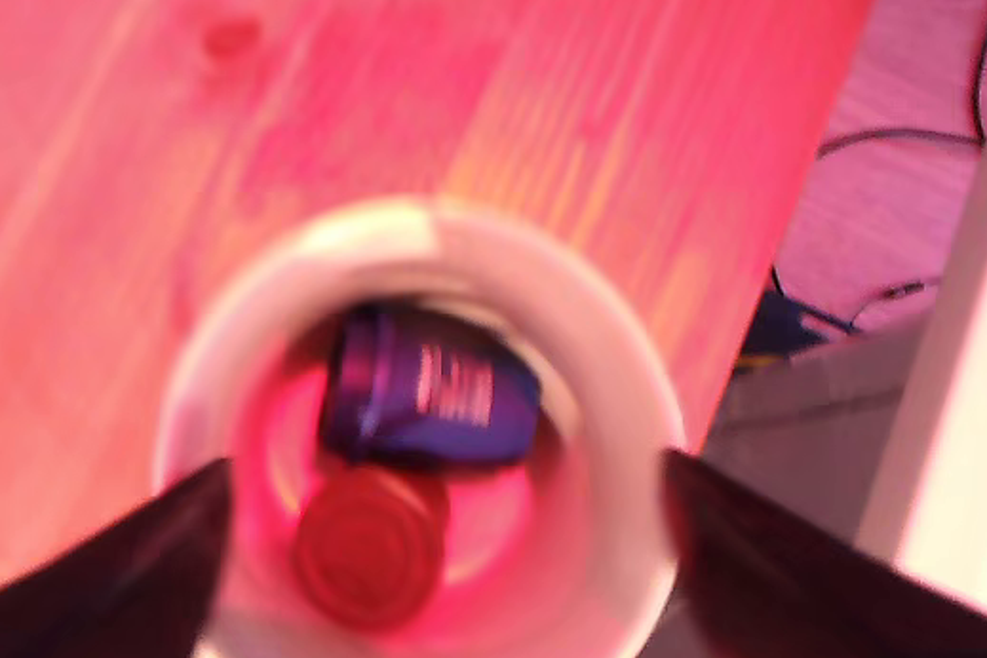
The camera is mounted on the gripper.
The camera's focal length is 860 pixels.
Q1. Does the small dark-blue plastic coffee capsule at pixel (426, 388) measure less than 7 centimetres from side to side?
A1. Yep

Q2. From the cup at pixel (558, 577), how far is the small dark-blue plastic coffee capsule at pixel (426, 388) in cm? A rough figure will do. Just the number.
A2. 4

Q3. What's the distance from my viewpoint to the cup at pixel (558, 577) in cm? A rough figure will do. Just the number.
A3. 16

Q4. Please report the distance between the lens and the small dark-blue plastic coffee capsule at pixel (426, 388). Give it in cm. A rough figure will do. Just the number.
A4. 17

